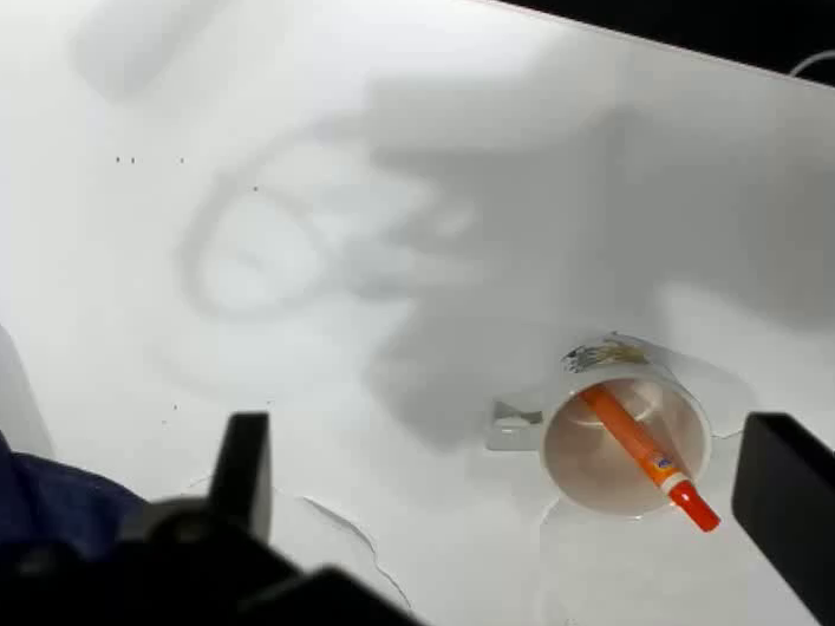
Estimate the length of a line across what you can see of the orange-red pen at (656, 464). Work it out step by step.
Actual size ≈ 10.4 cm
Endpoints: (589, 388), (713, 528)
Size in the image = √((713 − 589)² + (528 − 388)²) = 187 px
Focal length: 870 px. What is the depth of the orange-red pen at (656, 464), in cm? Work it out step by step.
Distance from the camera = focal length × actual size ÷ size in the image = 870 × 10.4 ÷ 187 = 48.4 cm
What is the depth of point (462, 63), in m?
0.508
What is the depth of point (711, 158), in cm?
51.3
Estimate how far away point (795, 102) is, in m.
0.495
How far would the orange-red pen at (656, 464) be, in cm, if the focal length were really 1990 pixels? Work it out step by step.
Distance from the camera = focal length × actual size ÷ size in the image = 1990 × 10.4 ÷ 187 = 110.7 cm
